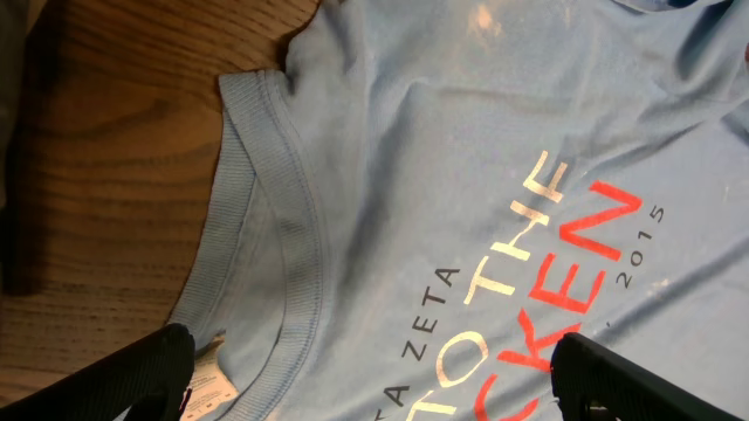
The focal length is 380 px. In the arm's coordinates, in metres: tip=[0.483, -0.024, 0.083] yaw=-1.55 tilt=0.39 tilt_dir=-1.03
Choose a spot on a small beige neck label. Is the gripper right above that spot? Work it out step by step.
Small beige neck label: pixel (214, 391)
Spot straight below the gripper: (310, 236)
Error right in the picture ≈ -0.048 m
Error up in the picture ≈ -0.069 m
Picture right, in the arm's axes = (cos(yaw), sin(yaw)) = (cos(-1.55), sin(-1.55)) = (0.021, -1.000)
Picture up, in the arm's axes = (-sin(yaw), cos(yaw)) = (1.000, 0.021)
Move = error right × picture right + error up × picture up = -0.048 × (0.021, -1.000) + (-0.069) × (1.000, 0.021) = (-0.070, 0.047) m
Goal = tip + move = (0.483, -0.024) + (-0.070, 0.047) = (0.413, 0.023) m
Distance to move = √((-0.070)² + 0.047²) = 0.084 m
Lined up (within 0.02 m)? 0.084 ≥ 0.02, so no
